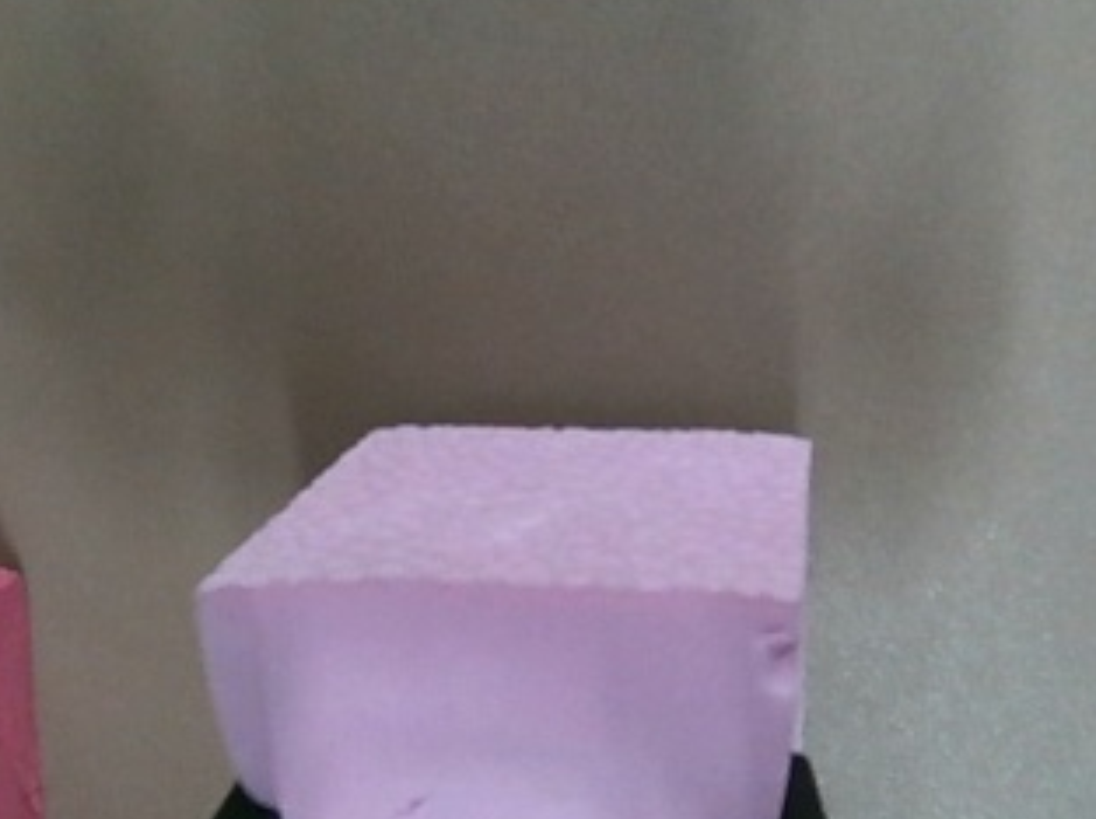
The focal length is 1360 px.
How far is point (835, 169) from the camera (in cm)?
18.5
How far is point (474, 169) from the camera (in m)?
0.189
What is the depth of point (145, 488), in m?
0.202
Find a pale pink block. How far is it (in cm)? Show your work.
Location: (509, 652)
Edges: (251, 787), (779, 804)
Size in the image = sqrt((779 - 251)^2 + (804 - 787)^2) = 528 px
Physical size: about 5.1 cm
Depth = focal length * physical size / size in the image = 1360 * 5.1 / 528 = 13.1 cm
